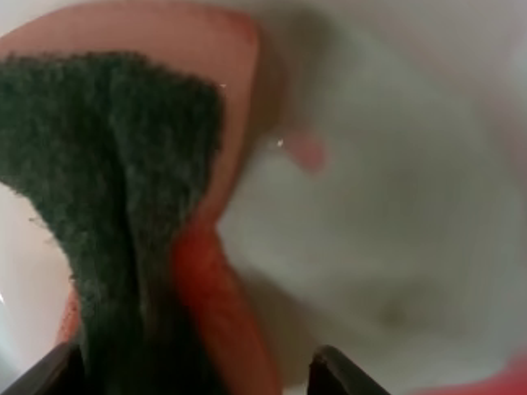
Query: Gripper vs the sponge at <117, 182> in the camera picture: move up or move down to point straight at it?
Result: Looks like up.
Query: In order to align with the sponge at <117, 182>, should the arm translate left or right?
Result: Left, judging by the image.
